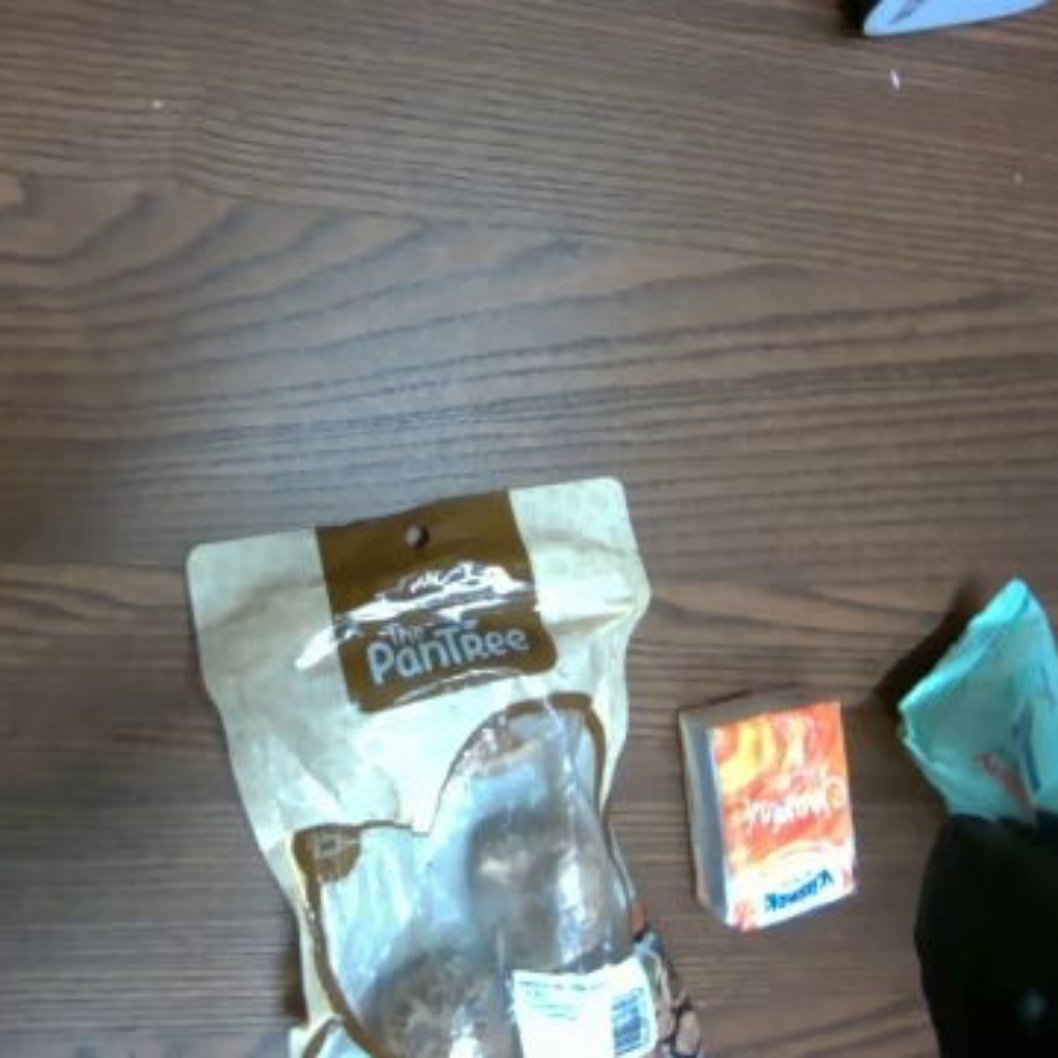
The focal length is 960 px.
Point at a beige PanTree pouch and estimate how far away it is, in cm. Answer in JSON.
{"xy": [409, 633], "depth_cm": 30.7}
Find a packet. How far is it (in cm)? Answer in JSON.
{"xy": [762, 739], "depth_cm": 33.2}
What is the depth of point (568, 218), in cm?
33.5
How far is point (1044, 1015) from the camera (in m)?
0.070
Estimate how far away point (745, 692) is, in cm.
35.7
